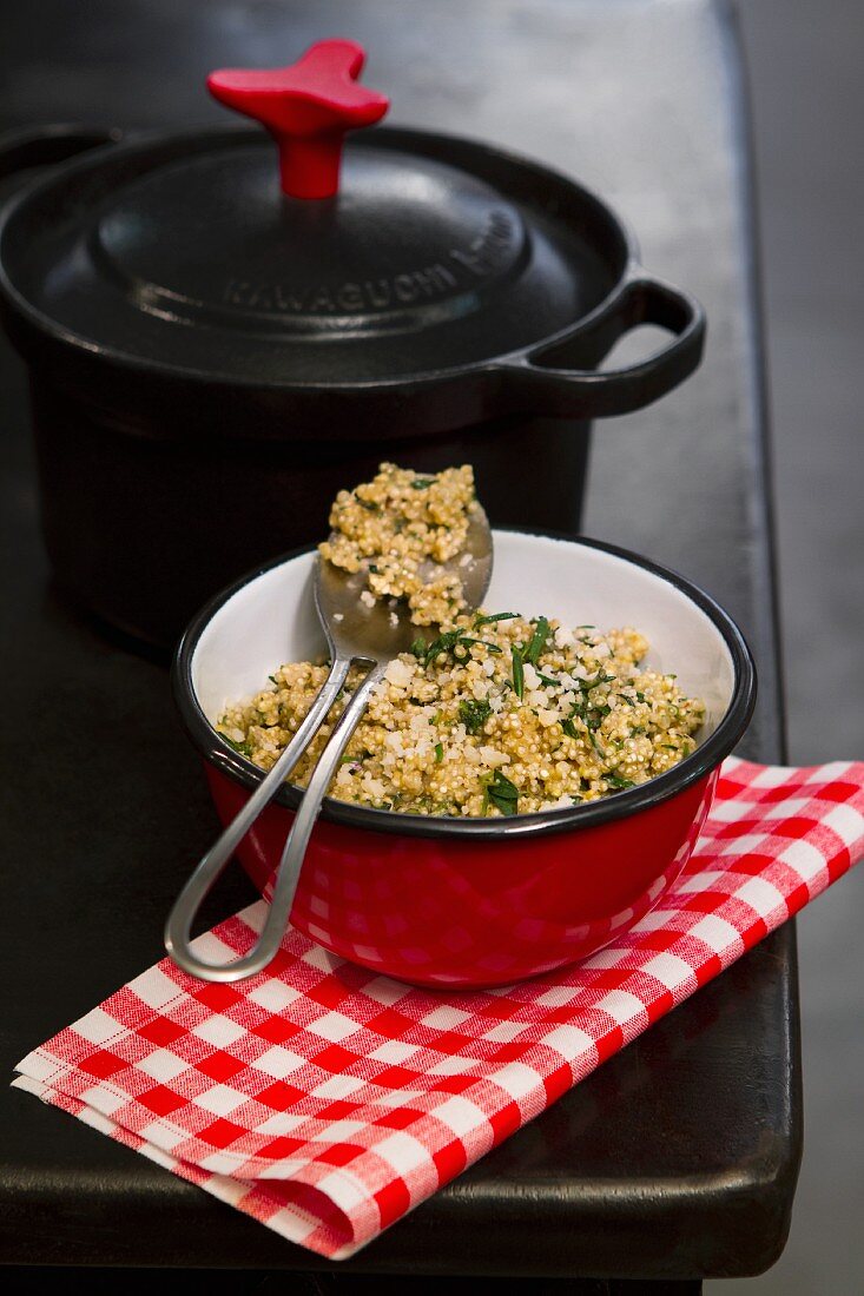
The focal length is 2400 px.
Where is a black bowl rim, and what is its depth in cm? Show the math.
Position in the image: (488, 827)
Edges: (192, 739), (747, 723)
Span in the image = √((747 - 192)² + (739 - 723)²) = 555 px
Physical span ≈ 13.1 cm
Depth = focal length × physical span / span in the image = 2400 × 13.1 / 555 = 56.6 cm
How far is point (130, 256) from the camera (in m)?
0.709
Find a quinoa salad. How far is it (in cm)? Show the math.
Position in the image: (486, 718)
Edges: (221, 729), (704, 711)
Span in the image = √((704 - 221)² + (729 - 711)²) = 483 px
Physical span ≈ 12.1 cm
Depth = focal length × physical span / span in the image = 2400 × 12.1 / 483 = 60.1 cm
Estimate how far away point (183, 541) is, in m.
0.698
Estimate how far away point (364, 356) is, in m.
0.680
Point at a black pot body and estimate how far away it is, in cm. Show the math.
Position in the image: (245, 497)
Edges: (43, 517), (584, 463)
Span in the image = √((584 - 43)² + (517 - 463)²) = 544 px
Physical span ≈ 15.8 cm
Depth = focal length × physical span / span in the image = 2400 × 15.8 / 544 = 69.7 cm
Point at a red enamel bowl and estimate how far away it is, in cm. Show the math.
Position in the image: (477, 863)
Edges: (217, 807), (731, 749)
Span in the image = √((731 - 217)² + (807 - 749)²) = 517 px
Physical span ≈ 12.5 cm
Depth = focal length × physical span / span in the image = 2400 × 12.5 / 517 = 58.0 cm
